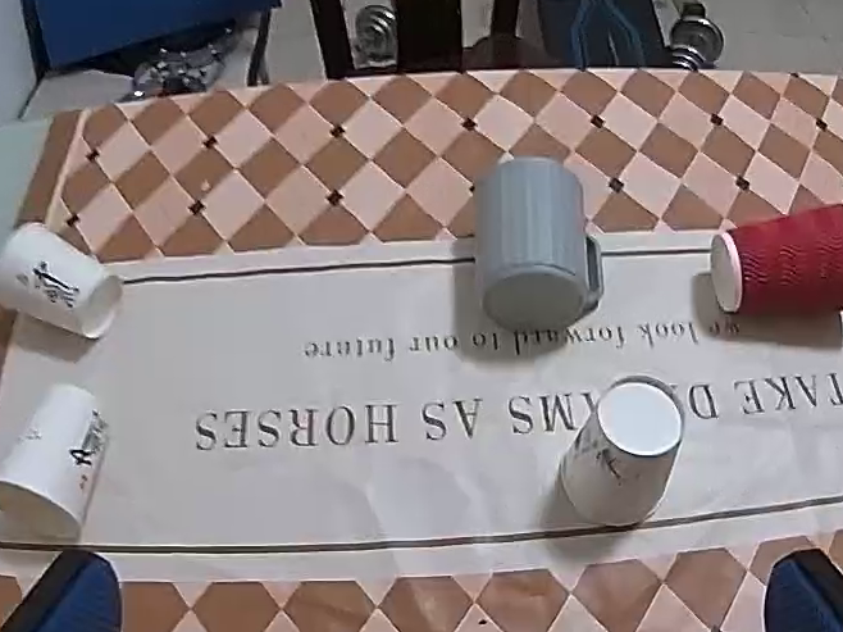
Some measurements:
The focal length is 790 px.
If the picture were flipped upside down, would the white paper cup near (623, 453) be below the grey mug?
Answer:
no
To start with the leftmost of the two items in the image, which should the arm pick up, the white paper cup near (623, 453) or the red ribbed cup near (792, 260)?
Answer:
the white paper cup
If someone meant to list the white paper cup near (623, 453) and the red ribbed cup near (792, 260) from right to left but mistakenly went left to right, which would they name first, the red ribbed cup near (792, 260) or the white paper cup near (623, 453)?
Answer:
the white paper cup
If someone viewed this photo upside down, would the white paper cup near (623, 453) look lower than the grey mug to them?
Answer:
no
